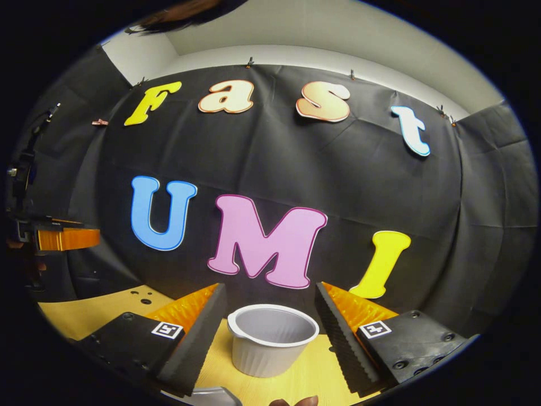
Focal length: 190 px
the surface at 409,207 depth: 21.1 inches.
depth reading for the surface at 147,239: 23.7 inches.
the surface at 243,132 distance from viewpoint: 23.8 inches.
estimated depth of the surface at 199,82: 26.3 inches.
